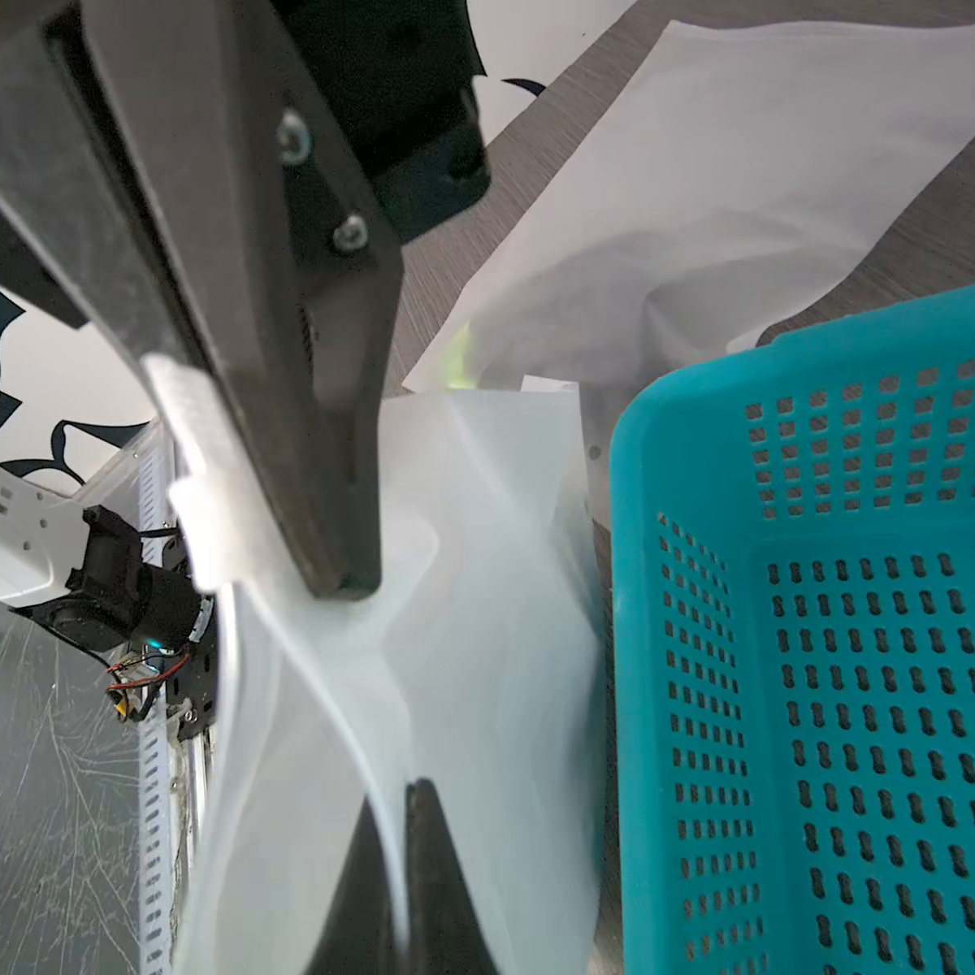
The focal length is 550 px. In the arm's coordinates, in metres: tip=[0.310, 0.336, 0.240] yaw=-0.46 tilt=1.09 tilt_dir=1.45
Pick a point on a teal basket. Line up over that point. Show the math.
Teal basket: pixel (925, 499)
Where the gripper would land: (614, 818)
Error right in the image ≈ 0.129 m
Error up in the image ≈ 0.111 m
Image right, in the arm's axes = (cos(yaw), sin(yaw)) = (cos(-0.46), sin(-0.46)) = (0.896, -0.444)
Image up, in the arm's axes = (-sin(yaw), cos(yaw)) = (0.444, 0.896)
Move = error right · image right + error up · image up = 0.129 · (0.896, -0.444) + 0.111 · (0.444, 0.896) = (0.165, 0.042) m
New position = tip + move = (0.310, 0.336) + (0.165, 0.042) = (0.475, 0.378) m
Length of the move = √(0.165² + 0.042²) = 0.170 m
Lined up already (within 0.02 m)? 0.170 ≥ 0.02, so no
